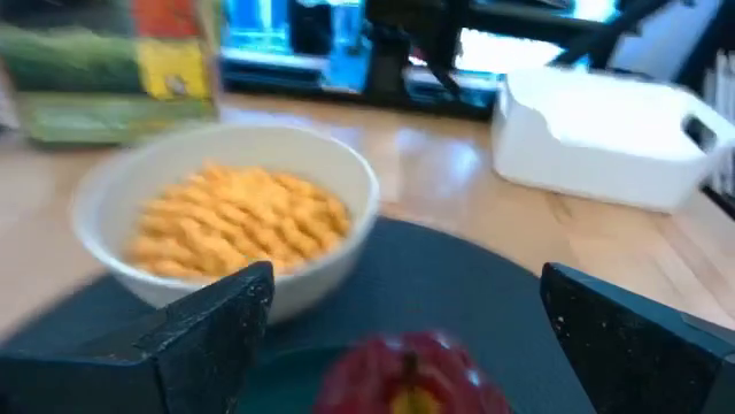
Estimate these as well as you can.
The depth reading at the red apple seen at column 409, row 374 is 4 in.
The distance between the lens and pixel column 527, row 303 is 10 in.
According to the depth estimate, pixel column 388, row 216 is 12 in from the camera.
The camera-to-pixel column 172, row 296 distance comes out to 6 in.
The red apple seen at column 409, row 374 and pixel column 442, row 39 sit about 35 in from each other.
